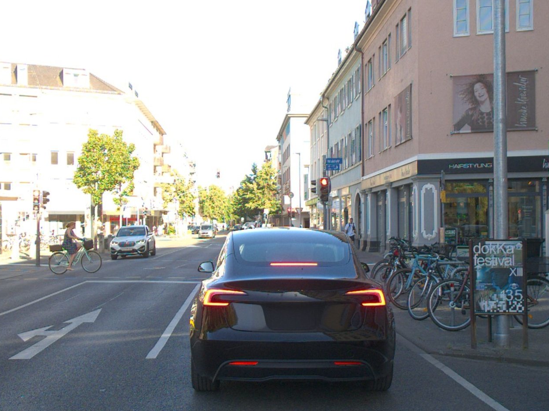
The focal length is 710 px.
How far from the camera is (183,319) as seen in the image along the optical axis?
11175mm

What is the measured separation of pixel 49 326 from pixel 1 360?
9.13ft

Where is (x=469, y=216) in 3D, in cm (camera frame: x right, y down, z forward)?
(904, 48, 3287)

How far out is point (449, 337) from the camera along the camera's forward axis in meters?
9.44

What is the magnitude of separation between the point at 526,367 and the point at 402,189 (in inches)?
994

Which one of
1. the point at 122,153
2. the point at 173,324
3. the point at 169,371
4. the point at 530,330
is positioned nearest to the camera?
the point at 169,371

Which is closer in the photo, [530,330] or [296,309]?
[296,309]

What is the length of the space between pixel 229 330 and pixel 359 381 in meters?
1.19

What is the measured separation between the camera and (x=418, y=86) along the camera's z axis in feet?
90.8

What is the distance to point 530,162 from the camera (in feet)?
85.8

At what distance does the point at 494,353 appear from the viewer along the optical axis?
810 cm

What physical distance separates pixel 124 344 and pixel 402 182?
2291 cm

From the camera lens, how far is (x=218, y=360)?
5.72m

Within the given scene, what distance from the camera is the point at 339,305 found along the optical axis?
19.2 ft

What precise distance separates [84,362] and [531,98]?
73.9 feet

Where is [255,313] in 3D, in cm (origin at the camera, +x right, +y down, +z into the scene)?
(-16, 84, 573)

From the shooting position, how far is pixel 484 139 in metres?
26.8

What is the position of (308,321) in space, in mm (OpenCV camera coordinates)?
(272, 889, 5666)

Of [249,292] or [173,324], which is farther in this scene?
[173,324]

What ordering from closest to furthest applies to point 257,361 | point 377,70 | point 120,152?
point 257,361 → point 377,70 → point 120,152

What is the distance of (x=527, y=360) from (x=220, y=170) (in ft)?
188

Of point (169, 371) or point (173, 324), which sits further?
point (173, 324)

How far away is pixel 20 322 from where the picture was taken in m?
11.3
